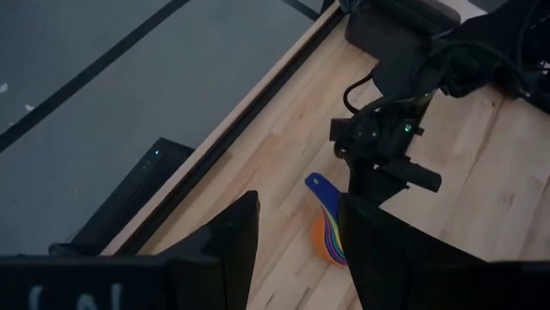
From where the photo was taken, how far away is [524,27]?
1.004 feet

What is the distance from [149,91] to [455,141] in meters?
1.35

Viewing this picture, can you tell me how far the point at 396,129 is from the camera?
14.15 inches

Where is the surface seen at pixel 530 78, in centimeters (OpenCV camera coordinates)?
(53.8, -16.8, 58.5)

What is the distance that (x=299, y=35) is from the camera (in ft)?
5.30

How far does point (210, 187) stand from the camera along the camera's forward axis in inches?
18.20

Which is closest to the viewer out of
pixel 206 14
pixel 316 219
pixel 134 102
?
pixel 316 219

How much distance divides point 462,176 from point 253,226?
56.4 centimetres

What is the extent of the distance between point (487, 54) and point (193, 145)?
3.924 ft

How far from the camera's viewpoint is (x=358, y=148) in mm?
372

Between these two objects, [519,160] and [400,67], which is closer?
[400,67]

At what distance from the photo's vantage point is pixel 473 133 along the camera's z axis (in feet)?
1.84

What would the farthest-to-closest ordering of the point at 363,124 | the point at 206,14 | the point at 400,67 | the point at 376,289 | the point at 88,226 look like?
the point at 206,14, the point at 88,226, the point at 363,124, the point at 400,67, the point at 376,289

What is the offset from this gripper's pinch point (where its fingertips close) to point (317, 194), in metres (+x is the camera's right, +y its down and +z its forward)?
(0.046, 0.031, 0.279)

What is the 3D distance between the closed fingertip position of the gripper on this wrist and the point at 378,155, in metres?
0.28

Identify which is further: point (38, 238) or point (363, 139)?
point (38, 238)

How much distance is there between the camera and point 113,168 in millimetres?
1248

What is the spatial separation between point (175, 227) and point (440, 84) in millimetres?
418

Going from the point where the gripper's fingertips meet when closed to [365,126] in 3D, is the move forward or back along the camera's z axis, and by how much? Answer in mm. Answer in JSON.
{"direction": "forward", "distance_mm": 244}

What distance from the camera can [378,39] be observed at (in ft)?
1.85

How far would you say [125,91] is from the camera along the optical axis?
138.7 centimetres

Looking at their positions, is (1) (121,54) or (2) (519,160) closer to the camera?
(2) (519,160)

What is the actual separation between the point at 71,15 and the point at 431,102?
1.85 meters

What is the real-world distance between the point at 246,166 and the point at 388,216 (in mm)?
409

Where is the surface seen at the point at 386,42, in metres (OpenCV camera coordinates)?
(0.222, -0.234, 0.562)

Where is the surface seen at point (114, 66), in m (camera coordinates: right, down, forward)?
(-0.842, -0.472, 1.431)

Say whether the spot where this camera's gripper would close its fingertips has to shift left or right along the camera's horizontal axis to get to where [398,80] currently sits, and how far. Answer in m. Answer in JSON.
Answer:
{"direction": "right", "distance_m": 0.122}
